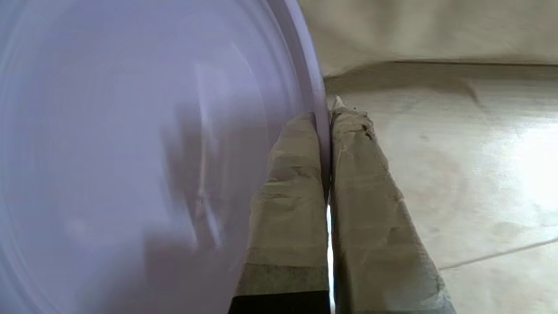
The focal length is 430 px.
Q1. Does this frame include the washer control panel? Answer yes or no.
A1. no

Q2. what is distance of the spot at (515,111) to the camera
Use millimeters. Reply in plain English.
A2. 574 mm, roughly.

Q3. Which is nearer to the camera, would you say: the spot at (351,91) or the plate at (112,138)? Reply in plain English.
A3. The plate at (112,138) is the nearer one.

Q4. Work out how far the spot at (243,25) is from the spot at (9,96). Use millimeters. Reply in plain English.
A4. I get 121 mm.

